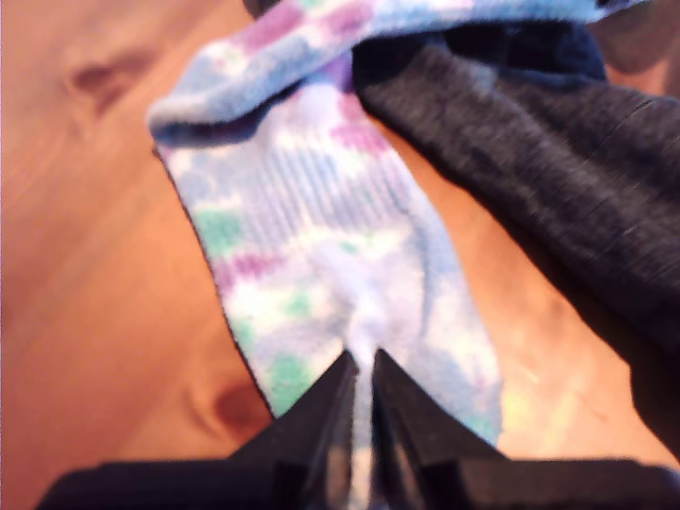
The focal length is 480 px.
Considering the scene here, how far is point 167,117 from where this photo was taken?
0.163 metres

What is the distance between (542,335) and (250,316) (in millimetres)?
83

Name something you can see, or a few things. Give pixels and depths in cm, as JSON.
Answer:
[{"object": "dark grey-black sock", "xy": [553, 149], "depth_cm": 14.0}]

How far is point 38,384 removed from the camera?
13.9 cm

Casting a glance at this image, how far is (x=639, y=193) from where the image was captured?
130 millimetres

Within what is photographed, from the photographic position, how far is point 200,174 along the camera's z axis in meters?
0.161

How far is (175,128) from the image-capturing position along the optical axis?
6.62 inches

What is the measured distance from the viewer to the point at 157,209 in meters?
0.162

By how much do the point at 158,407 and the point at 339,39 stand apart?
4.93 inches

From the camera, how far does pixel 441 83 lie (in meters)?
0.162

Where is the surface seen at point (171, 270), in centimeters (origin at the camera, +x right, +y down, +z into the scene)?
(-5.7, 0.2, 15.2)

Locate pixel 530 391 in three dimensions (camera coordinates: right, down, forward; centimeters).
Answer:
(4.9, 3.5, 13.1)

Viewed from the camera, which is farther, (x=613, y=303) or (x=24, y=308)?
(x=24, y=308)

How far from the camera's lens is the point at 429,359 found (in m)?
0.124

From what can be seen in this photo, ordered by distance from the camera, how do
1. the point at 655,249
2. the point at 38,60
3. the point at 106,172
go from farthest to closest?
the point at 38,60
the point at 106,172
the point at 655,249

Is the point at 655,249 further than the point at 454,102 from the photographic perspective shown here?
No

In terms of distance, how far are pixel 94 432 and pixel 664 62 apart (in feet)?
0.743

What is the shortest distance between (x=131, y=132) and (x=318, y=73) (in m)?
0.073
